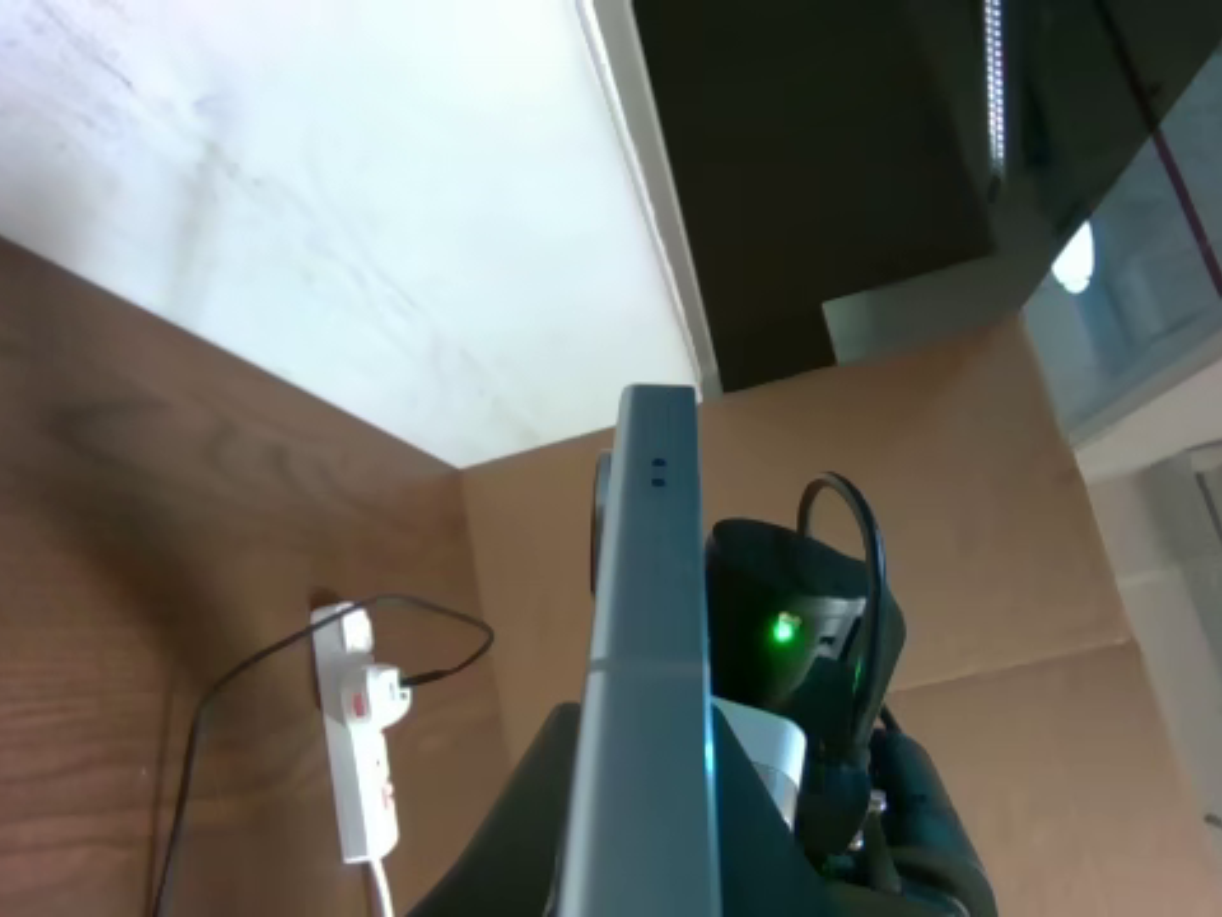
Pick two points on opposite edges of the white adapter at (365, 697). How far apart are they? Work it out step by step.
Real size ≈ 20.6 cm
Edges: (353, 605), (386, 855)
Size in the image = √((386 − 353)² + (855 − 605)²) = 252 px
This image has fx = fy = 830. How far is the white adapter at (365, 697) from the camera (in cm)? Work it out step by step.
Distance = focal length × real size / size in the image = 830 × 20.6 / 252 = 67.8 cm
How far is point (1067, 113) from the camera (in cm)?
69.6
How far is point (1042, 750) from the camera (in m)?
0.916
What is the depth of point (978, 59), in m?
0.604
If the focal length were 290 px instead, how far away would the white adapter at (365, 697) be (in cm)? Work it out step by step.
Distance = focal length × real size / size in the image = 290 × 20.6 / 252 = 23.7 cm
